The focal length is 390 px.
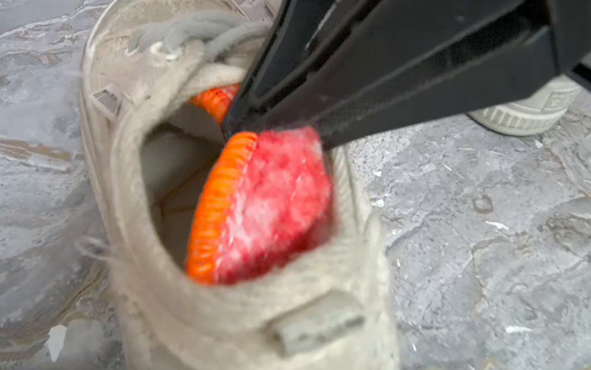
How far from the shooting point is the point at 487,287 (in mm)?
189

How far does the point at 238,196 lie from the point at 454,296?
0.465 ft

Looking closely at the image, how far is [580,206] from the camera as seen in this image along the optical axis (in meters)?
0.227

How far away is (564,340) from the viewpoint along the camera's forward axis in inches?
7.05

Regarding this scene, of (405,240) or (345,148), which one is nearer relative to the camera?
(345,148)

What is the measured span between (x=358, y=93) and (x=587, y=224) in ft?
0.679

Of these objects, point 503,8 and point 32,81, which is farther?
point 32,81

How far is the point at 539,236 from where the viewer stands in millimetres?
211

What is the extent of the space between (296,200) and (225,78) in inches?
2.08

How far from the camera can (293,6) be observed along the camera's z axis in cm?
10.4

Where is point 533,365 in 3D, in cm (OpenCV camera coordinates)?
(10.7, 7.6, 17.1)

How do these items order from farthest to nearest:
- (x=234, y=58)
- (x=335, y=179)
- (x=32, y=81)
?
(x=32, y=81), (x=234, y=58), (x=335, y=179)

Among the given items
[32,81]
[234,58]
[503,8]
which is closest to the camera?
[503,8]

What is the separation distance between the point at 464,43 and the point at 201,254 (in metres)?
0.068

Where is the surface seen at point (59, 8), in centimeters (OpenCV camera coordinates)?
(-15.2, -10.7, 25.5)

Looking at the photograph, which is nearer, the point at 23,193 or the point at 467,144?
the point at 23,193

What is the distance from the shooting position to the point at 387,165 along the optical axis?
0.222 metres

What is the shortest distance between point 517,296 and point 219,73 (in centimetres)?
17.1

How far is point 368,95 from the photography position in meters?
0.090

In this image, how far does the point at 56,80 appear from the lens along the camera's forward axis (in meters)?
0.223

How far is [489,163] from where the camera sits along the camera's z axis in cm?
23.5

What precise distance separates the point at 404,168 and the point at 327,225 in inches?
5.71

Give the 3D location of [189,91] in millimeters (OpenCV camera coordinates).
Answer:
(-32, -26, 117)
